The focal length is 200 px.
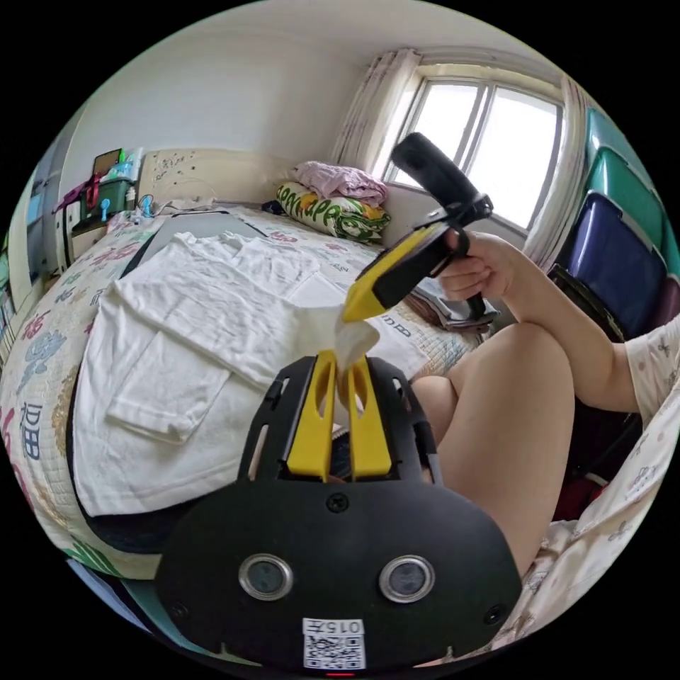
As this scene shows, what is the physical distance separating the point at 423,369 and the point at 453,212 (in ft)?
1.123

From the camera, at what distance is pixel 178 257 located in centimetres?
43.7

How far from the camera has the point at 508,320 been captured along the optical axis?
3.103 feet

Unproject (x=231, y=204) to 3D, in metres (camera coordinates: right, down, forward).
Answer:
(-1.220, -1.545, 1.625)

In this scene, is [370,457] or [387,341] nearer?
[370,457]

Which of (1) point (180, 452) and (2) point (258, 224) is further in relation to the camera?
(2) point (258, 224)

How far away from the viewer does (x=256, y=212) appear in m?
1.551

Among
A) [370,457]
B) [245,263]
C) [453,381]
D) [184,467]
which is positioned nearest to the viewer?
[370,457]

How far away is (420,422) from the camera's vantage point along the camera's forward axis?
7.5 centimetres

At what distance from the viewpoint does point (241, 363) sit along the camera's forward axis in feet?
0.849

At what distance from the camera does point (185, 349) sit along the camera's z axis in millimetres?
240

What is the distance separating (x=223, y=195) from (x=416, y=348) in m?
2.530

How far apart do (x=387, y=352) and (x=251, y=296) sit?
0.991ft

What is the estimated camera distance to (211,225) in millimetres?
830

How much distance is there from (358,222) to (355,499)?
176.5 centimetres

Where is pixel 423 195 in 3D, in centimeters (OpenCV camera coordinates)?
(67.0, -126.3, 129.4)

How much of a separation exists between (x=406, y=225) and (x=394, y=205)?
23.5cm

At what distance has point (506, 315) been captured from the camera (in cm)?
95.8

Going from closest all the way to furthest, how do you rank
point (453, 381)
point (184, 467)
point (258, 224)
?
point (184, 467)
point (453, 381)
point (258, 224)

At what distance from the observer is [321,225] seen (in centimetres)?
138.0

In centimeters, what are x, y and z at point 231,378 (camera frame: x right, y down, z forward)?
(-14.9, 4.2, 23.8)

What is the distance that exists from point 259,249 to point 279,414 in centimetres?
67.3

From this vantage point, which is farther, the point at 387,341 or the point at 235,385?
the point at 387,341
